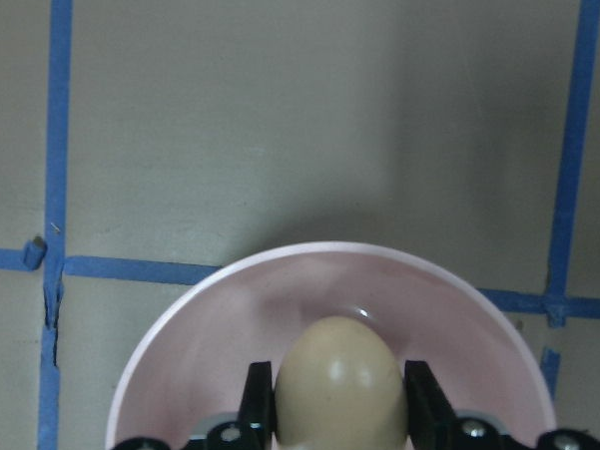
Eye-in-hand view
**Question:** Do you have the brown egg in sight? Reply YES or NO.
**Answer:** YES

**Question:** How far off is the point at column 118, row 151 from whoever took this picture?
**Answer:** I'd estimate 213 mm.

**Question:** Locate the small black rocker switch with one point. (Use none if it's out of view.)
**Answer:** none

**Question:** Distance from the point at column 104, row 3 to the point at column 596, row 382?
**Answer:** approx 290 mm

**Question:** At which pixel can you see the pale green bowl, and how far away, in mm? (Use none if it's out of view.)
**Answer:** none

